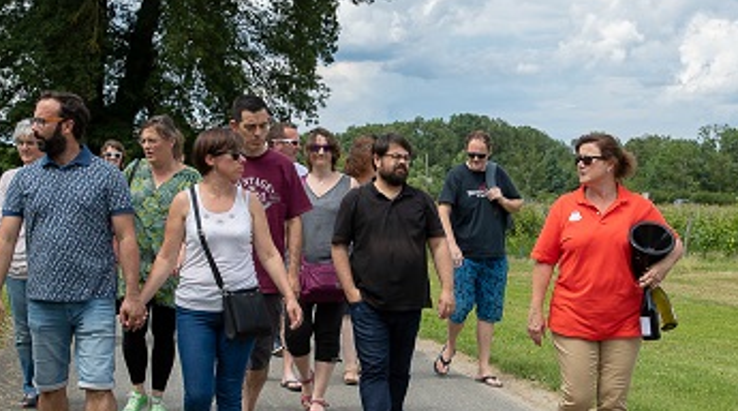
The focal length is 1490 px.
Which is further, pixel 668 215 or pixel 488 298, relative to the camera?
pixel 668 215

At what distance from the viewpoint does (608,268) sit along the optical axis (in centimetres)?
798

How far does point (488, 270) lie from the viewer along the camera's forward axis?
485 inches

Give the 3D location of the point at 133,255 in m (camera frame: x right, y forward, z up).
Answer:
(-1.18, 7.53, -0.25)

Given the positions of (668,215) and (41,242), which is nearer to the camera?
(41,242)

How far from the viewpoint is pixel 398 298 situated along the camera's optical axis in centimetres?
899

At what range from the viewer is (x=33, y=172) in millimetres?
7666

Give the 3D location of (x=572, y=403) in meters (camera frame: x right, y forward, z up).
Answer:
(1.11, 8.15, -1.08)

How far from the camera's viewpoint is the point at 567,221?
817cm

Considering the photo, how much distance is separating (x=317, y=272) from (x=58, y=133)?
3.14 metres

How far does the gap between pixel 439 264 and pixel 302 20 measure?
92.2 ft

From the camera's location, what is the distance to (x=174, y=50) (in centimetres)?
3343

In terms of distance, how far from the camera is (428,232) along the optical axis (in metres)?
9.28

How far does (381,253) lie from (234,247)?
1377mm

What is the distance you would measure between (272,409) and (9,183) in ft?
10.6

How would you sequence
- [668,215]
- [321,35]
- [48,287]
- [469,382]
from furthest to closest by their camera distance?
[668,215]
[321,35]
[469,382]
[48,287]

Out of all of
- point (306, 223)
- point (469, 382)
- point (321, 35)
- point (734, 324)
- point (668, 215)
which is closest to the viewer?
point (306, 223)

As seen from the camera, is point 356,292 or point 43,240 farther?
point 356,292

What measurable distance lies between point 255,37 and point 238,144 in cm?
2954

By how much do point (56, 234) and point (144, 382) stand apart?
308 cm

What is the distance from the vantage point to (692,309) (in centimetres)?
2477

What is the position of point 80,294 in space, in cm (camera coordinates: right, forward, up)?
(-145, 752, -44)

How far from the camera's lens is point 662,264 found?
7.87m
